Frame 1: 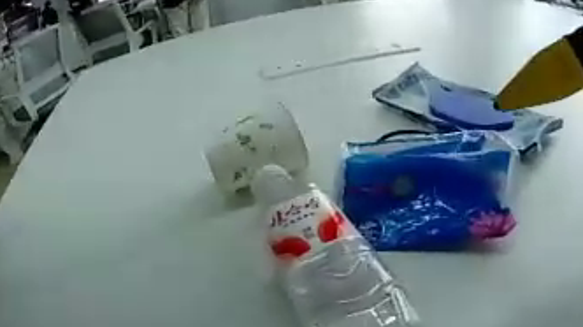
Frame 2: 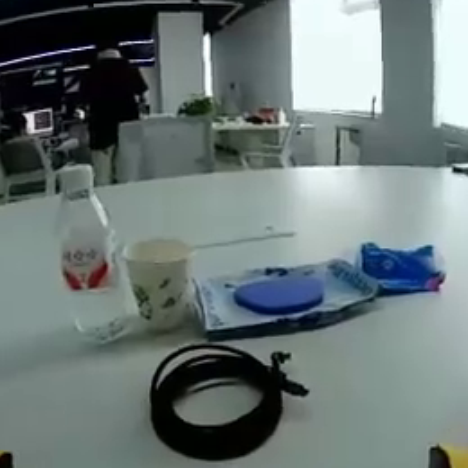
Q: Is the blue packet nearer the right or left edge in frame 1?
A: right
